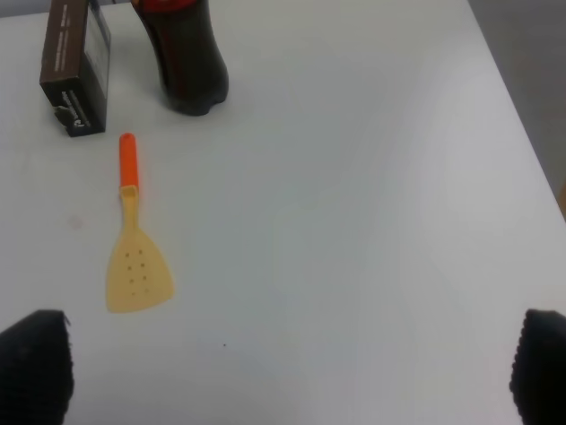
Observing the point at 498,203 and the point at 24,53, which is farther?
the point at 24,53

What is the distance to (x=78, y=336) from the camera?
381 mm

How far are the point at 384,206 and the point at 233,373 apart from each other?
17.3cm

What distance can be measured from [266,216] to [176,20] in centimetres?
16.5

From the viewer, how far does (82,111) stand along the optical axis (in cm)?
47.4

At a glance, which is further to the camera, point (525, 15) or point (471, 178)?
point (525, 15)

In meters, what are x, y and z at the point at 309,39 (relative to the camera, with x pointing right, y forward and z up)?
(0.027, 0.554, 0.175)

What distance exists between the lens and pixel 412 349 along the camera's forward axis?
36.0cm

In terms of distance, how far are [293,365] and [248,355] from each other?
0.03 meters

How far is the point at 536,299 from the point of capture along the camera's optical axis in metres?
0.38

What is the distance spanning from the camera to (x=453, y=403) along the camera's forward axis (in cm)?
33.9

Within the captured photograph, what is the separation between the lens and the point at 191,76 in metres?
0.47

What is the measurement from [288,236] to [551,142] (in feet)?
2.40

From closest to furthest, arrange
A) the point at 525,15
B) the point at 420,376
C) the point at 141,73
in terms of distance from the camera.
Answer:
1. the point at 420,376
2. the point at 141,73
3. the point at 525,15

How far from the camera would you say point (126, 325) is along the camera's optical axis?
0.38 metres

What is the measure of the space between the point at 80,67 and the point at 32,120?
0.311 feet

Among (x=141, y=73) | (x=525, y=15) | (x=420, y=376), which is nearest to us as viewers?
(x=420, y=376)

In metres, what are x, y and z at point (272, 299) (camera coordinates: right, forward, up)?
(-0.008, 0.387, -0.063)

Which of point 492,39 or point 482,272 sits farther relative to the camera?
point 492,39

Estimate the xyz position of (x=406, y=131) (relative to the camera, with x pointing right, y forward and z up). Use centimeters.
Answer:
(10.7, 47.2, 7.0)

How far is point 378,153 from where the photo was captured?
18.09 inches

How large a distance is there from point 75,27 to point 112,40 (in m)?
0.09

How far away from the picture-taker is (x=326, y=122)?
48.5 cm
